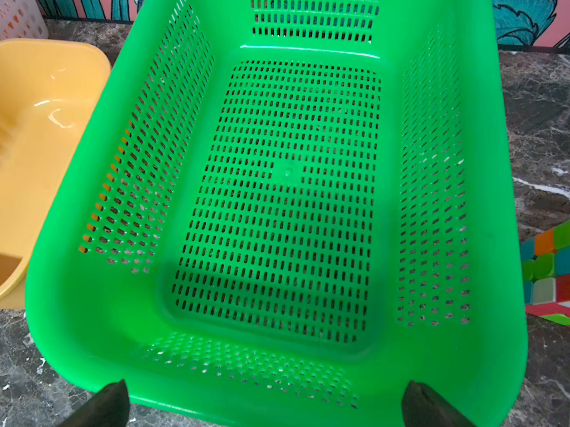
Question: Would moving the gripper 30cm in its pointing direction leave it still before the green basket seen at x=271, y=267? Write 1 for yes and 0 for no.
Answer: 0

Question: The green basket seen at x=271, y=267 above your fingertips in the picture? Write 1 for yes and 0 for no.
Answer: 1

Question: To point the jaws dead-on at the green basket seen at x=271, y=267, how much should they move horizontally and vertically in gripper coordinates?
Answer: 0.5cm right; 4.5cm down

